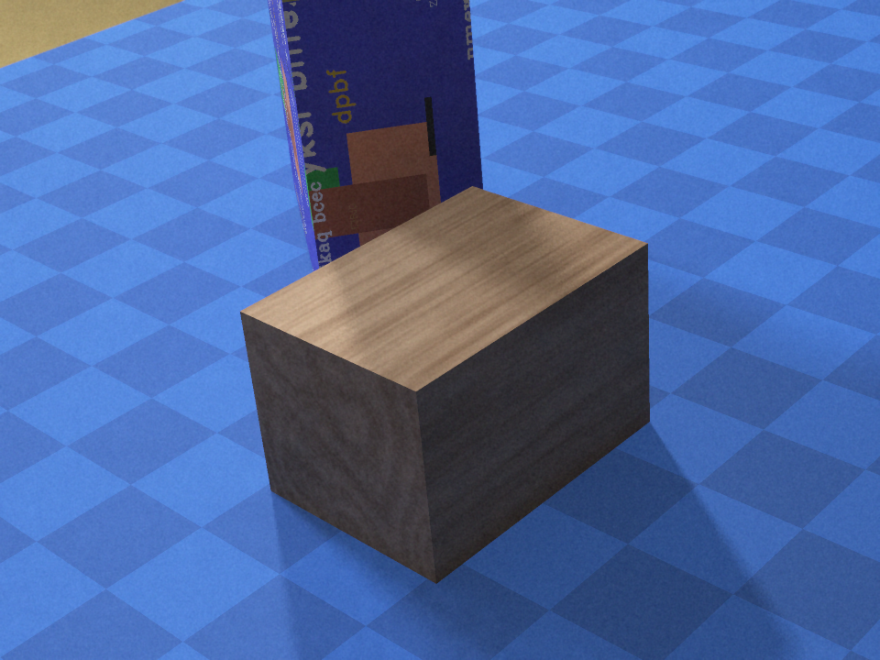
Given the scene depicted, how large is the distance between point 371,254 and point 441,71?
0.047 meters

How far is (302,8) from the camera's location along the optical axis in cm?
29.4

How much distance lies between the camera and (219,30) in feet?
1.736

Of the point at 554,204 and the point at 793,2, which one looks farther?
the point at 793,2

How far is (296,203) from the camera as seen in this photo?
1.314 ft

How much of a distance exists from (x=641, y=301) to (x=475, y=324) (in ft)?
0.135

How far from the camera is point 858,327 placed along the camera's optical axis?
0.324 m

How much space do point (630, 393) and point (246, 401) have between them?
0.084 m

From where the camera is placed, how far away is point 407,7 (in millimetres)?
298

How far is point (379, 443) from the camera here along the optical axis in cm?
25.5

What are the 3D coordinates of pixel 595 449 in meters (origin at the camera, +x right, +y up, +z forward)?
(0.030, -0.023, 0.287)

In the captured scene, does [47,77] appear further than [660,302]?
Yes

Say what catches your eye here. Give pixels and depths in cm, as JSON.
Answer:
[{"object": "block", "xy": [451, 374], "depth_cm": 24.7}]

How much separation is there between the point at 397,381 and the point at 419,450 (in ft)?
0.041

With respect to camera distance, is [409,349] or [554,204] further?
[554,204]

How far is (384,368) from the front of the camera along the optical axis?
0.248 m

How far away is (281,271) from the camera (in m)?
0.368

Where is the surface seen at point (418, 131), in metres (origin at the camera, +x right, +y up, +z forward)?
(-0.005, 0.042, 0.312)
